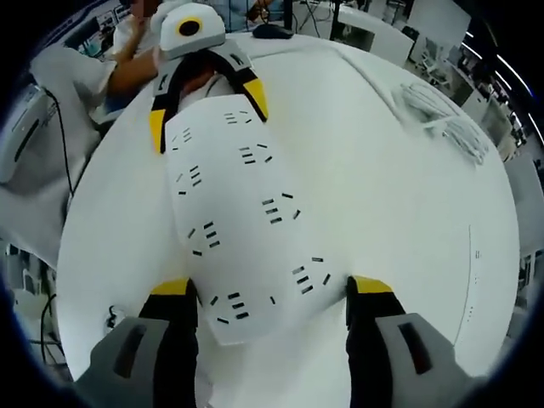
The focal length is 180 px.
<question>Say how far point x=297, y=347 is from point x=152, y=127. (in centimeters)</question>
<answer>About 24.3cm.</answer>
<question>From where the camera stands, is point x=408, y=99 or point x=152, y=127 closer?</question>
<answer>Point x=152, y=127, I think.</answer>
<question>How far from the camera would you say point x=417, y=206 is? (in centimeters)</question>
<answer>14.5cm from the camera.</answer>
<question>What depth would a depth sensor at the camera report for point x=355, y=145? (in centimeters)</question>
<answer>Estimated at 16.9cm.</answer>
